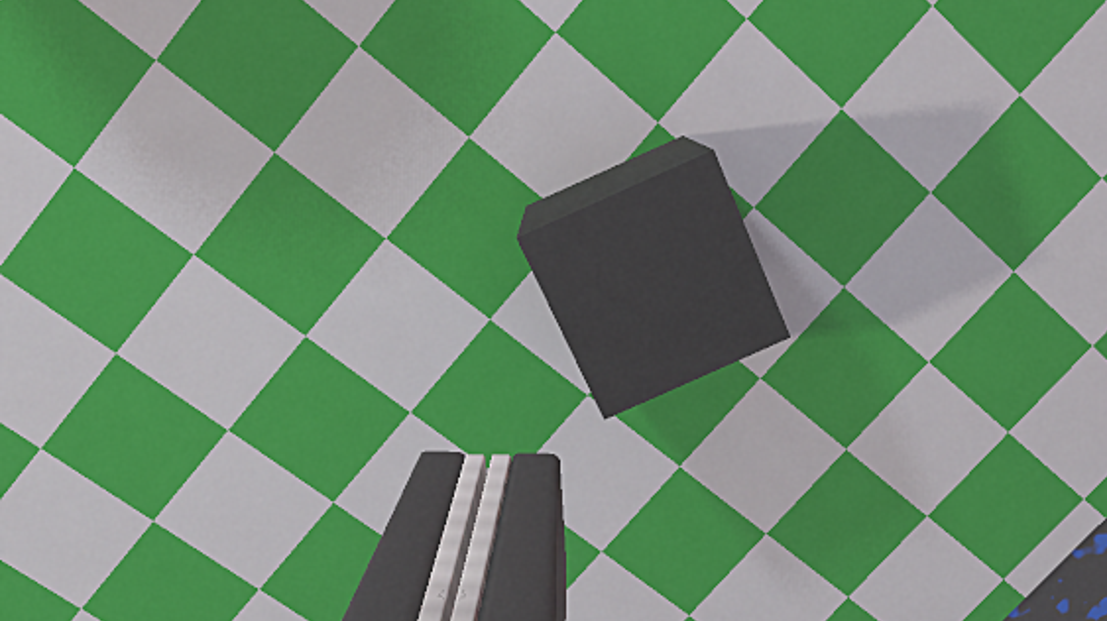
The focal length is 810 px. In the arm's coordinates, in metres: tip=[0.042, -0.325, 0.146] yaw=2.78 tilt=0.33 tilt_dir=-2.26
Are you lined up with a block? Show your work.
Block: at (651, 274)
Going straight down, the gripper lands at: (532, 282)
Offset right in the picture: about 0.027 m
Offset up in the picture: about 0.012 m
Picture right, in the arm's axes = (cos(yaw), sin(yaw)) = (cos(2.78), sin(2.78)) = (-0.935, 0.354)
Picture up, in the arm's axes = (-sin(yaw), cos(yaw)) = (-0.354, -0.935)
Move = offset right * picture right + offset up * picture up = 0.027 * (-0.935, 0.354) + 0.012 * (-0.354, -0.935) = (-0.029, -0.002) m
Target = tip + move = (0.042, -0.325) + (-0.029, -0.002) = (0.013, -0.327) m
Length of the move = sqrt((-0.029)^2 + (-0.002)^2) = 0.029 m
Lined up (within 0.02 m)? 0.029 >= 0.02, so no
